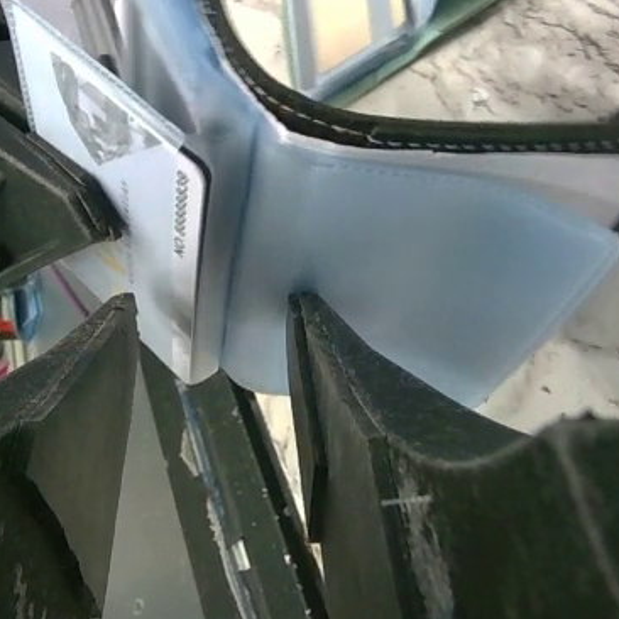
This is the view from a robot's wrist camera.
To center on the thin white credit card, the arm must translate left.
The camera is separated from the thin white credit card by 0.127 m.
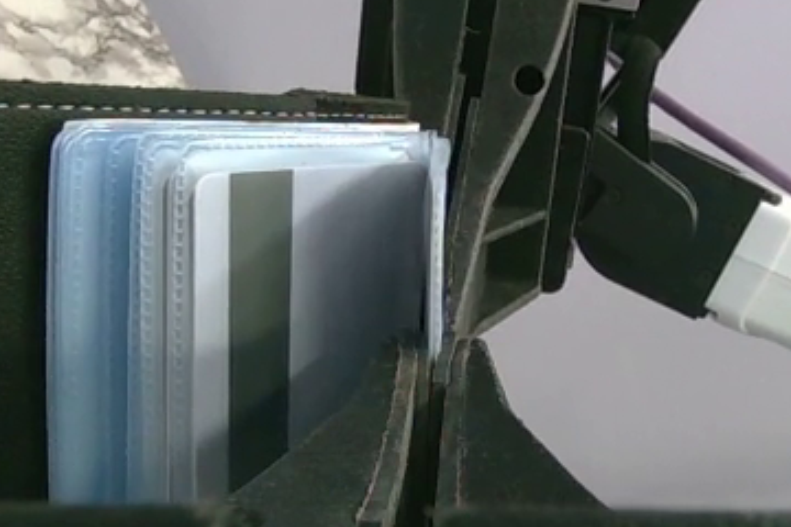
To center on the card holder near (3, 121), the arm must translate left.
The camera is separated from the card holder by 0.124 m.
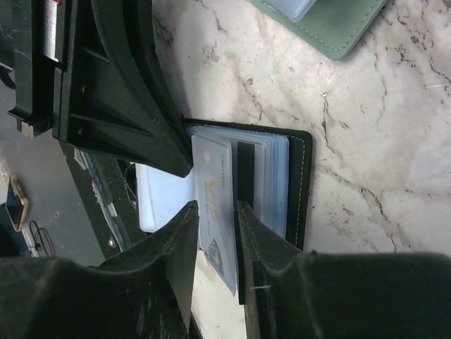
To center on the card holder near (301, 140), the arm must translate right.
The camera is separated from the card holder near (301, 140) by 0.143 m.
